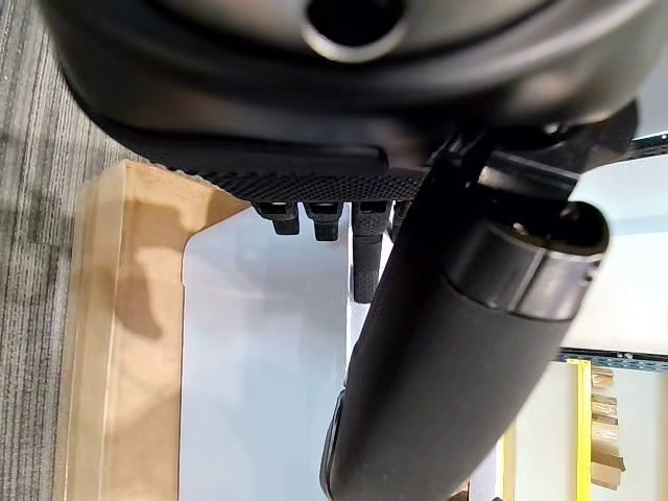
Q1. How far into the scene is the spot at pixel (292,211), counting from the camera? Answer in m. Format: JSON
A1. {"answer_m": 0.171}

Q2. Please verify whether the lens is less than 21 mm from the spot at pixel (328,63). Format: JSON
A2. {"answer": false}

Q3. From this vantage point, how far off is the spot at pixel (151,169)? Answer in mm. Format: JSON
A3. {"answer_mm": 381}

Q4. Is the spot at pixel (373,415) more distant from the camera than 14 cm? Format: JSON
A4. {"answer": false}

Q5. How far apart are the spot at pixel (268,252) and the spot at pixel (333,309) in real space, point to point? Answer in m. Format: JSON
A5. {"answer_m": 0.094}

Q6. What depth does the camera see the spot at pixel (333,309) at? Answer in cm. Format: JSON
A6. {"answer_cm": 20.1}

